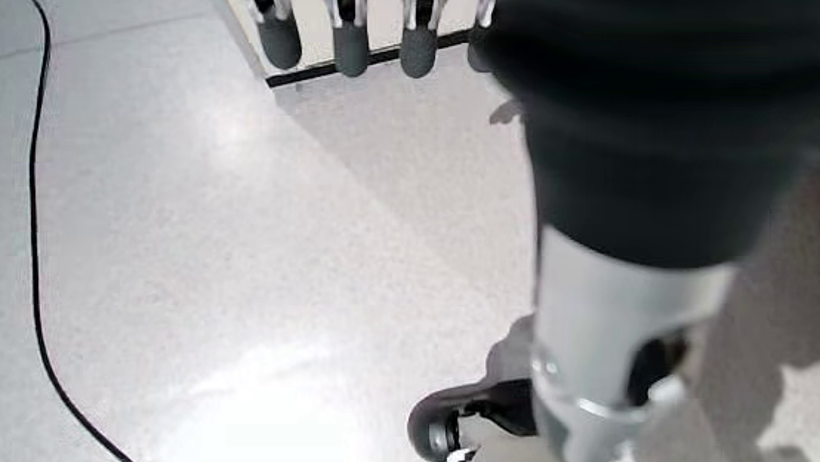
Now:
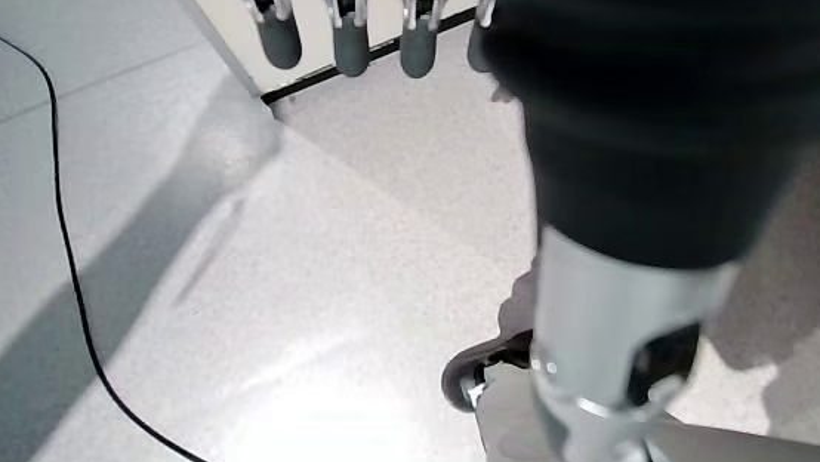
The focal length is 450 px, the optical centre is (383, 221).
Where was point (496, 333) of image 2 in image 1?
[478, 378]
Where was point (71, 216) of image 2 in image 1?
[42, 174]
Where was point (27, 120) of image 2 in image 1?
[16, 63]
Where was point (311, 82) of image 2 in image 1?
[319, 72]
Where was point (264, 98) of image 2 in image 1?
[269, 81]
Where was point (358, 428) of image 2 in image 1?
[309, 458]
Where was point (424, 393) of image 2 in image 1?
[387, 430]
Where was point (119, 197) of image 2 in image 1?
[96, 161]
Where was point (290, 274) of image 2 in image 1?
[264, 275]
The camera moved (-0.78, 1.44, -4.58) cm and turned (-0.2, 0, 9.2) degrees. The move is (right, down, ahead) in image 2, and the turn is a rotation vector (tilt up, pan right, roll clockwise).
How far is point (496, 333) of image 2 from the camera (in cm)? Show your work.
Match in image 1: (478, 378)
Lens distortion: small
Corrected for the turn = (478, 378) rotated by (0.2, 0, -9.2) degrees = (502, 359)
Disparity in y = 359 − 333 = 26 px
Pixels from centre = 359 − 221 = 138 px
Depth = (focal length × move down − pixels from centre × move ahead) ÷ disparity = (450 × 1.44 − 138 × (-4.58)) ÷ 26 = (648 − (-632.04)) ÷ 26 = 1280.04 ÷ 26 = 49.2 cm
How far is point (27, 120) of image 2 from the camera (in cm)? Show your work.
Match in image 1: (16, 63)
Lens distortion: small
Corrected for the turn = (16, 63) rotated by (0.2, 0, -9.2) degrees = (-5, 122)
Disparity in x = -5 − 27 = -32 px
Pixels from centre = -5 − 383 = -388 px
Depth = (focal length × move right − pixels from centre × move ahead) ÷ disparity = (450 × (-0.78) − (-388) × (-4.58)) ÷ (-32) = (-351 − 1777.04) ÷ (-32) = -2128.04 ÷ (-32) = 66.5 cm
